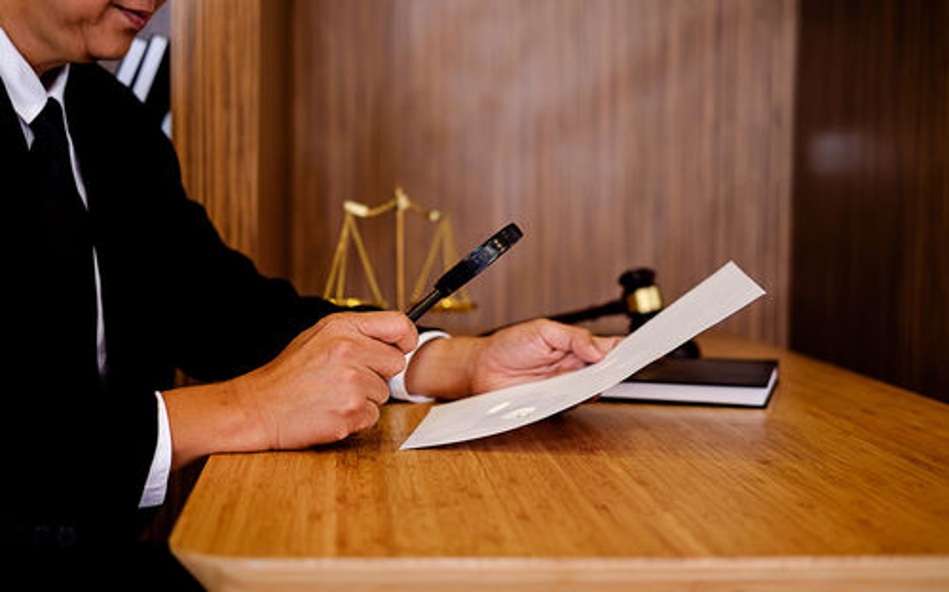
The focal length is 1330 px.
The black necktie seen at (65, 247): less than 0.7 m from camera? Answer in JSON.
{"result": false}
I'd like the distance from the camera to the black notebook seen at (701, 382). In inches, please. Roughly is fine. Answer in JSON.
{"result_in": 42}
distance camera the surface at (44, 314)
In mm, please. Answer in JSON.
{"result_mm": 1016}
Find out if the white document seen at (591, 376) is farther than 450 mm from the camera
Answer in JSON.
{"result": true}
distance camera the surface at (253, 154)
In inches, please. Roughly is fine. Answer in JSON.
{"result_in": 57}
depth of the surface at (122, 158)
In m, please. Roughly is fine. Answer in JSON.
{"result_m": 1.19}
